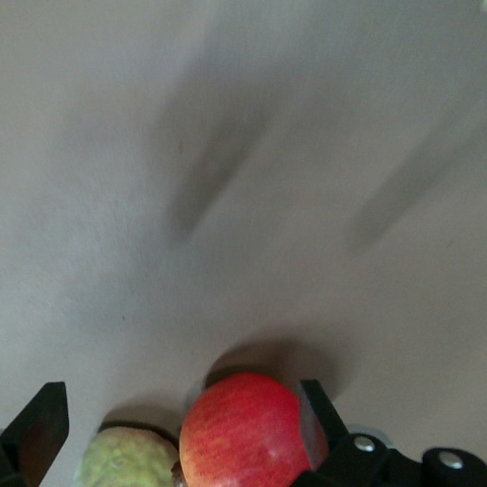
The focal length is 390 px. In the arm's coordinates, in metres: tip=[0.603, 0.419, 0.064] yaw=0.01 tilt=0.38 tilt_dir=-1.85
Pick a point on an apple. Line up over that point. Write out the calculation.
Apple: pixel (239, 433)
Going straight down, the gripper lands at: (202, 296)
Gap right in the image ≈ 0.024 m
Gap up in the image ≈ -0.053 m
Image right, in the arm's axes = (cos(yaw), sin(yaw)) = (cos(0.01), sin(0.01)) = (1.000, 0.010)
Image up, in the arm's axes = (-sin(yaw), cos(yaw)) = (-0.010, 1.000)
Move = gap right × image right + gap up × image up = 0.024 × (1.000, 0.010) + (-0.053) × (-0.010, 1.000) = (0.025, -0.053) m
New position = tip + move = (0.603, 0.419) + (0.025, -0.053) = (0.628, 0.366) m
Distance to move = √(0.025² + (-0.053)²) = 0.059 m
Lined up before the move (within 0.02 m)? 0.059 ≥ 0.02, so no
